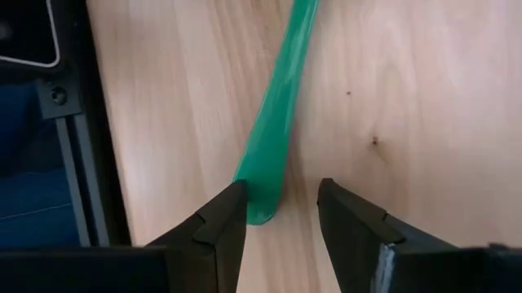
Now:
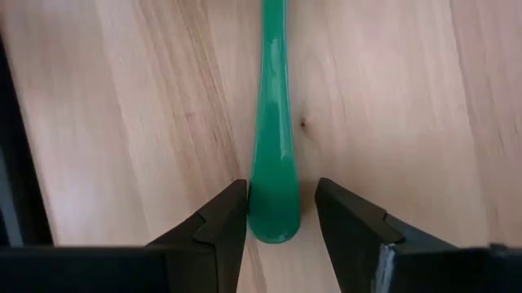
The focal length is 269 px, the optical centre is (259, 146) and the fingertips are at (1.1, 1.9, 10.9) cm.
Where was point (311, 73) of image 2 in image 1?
[390, 90]
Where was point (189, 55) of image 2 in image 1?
[261, 66]
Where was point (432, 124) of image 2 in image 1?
out of view
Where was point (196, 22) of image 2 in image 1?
[272, 34]
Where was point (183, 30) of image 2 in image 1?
[256, 41]
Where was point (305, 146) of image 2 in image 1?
[373, 164]
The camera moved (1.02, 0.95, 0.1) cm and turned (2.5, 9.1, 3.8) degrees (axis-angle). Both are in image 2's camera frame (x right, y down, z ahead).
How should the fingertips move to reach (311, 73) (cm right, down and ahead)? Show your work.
Match in image 1: (390, 90)
Lens distortion: small
Without the rotation = (390, 90) rotated by (-2.5, -9.1, -3.8) degrees = (336, 98)
Parallax in x = 336 - 311 = 25 px
Pixels from centre = 336 - 259 = 77 px
Depth = (focal length × move right - pixels from centre × move ahead) / parallax = (269 × 1.02 - 77 × 0.1) / 25 = (274.38 - 7.7) / 25 = 266.68 / 25 = 10.7 cm
Right of the camera = (x - centre x) × depth / focal length = (311 - 259) × 10.7 / 269 = 2.1 cm
Down from the camera = (y - centre y) × depth / focal length = (73 - 146) × 10.7 / 269 = -2.9 cm
From the fingertips = (right, down, depth) - fingertips = (2.1, -2.9, 10.7) - (1.1, 1.9, 10.9) = (1.0, -4.8, -0.2) cm
Between the fingers? no
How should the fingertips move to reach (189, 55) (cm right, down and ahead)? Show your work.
Match in image 1: (261, 66)
Lens distortion: small
Without the rotation = (261, 66) rotated by (-2.5, -9.1, -3.8) degrees = (213, 79)
Parallax in x = 213 - 189 = 24 px
Pixels from centre = 213 - 259 = -46 px
Depth = (focal length × move right - pixels from centre × move ahead) / parallax = (269 × 1.02 - (-46) × 0.1) / 24 = (274.38 - (-4.6)) / 24 = 278.98 / 24 = 11.6 cm
Right of the camera = (x - centre x) × depth / focal length = (189 - 259) × 11.6 / 269 = -3.0 cm
Down from the camera = (y - centre y) × depth / focal length = (55 - 146) × 11.6 / 269 = -3.9 cm
From the fingertips = (right, down, depth) - fingertips = (-3.0, -3.9, 11.6) - (1.1, 1.9, 10.9) = (-4.1, -5.8, 0.7) cm
Between the fingers? no
